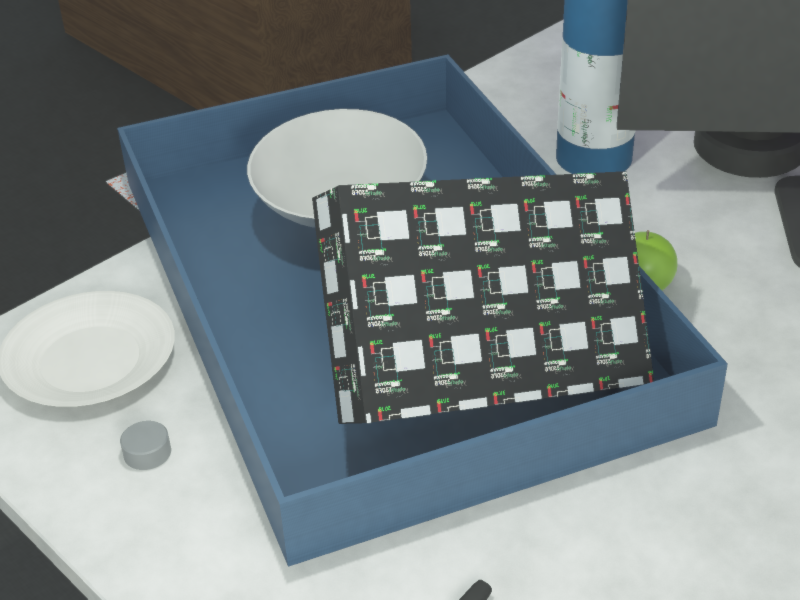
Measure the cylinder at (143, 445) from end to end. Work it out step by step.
Physical size ~ 4.2 cm
Opposite edges: (122, 451), (169, 439)
Apparent size = sqrt((169 - 122)**2 + (451 - 439)**2) = 49 px
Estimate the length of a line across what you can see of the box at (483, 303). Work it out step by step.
Physical size ~ 18.8 cm
Opposite edges: (469, 179), (496, 404)
Apparent size = sqrt((496 - 469)**2 + (404 - 179)**2) = 227 px
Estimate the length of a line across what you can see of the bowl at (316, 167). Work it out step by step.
Physical size ~ 17.6 cm
Opposite edges: (257, 194), (407, 127)
Apparent size = sqrt((407 - 257)**2 + (194 - 127)**2) = 164 px
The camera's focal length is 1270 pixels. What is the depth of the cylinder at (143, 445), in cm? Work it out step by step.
Distance = focal length * physical size / apparent size = 1270 * 4.2 / 49 = 108.9 cm
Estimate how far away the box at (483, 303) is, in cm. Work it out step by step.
Distance = focal length * physical size / apparent size = 1270 * 18.8 / 227 = 105.2 cm
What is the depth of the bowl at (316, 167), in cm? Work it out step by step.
Distance = focal length * physical size / apparent size = 1270 * 17.6 / 164 = 136.3 cm
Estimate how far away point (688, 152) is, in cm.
147.2
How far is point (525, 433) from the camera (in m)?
1.033
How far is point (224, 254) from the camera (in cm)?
134.1
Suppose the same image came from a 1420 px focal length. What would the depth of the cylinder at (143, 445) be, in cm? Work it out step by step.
Distance = focal length * physical size / apparent size = 1420 * 4.2 / 49 = 121.7 cm
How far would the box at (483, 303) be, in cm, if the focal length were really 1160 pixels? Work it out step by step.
Distance = focal length * physical size / apparent size = 1160 * 18.8 / 227 = 96.1 cm
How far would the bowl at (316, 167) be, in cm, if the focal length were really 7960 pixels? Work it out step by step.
Distance = focal length * physical size / apparent size = 7960 * 17.6 / 164 = 854.2 cm
